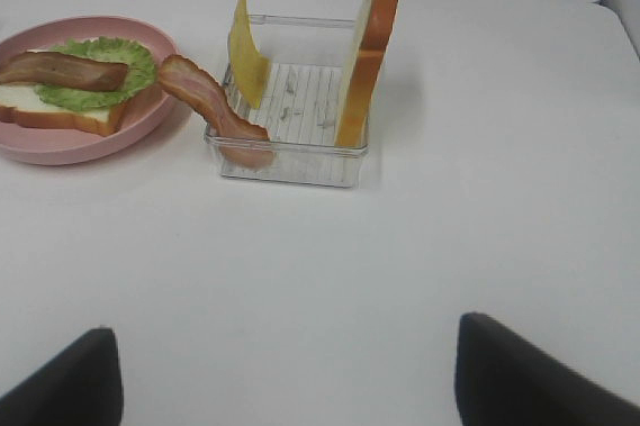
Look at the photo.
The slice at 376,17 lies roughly 36 cm from the fingertips.
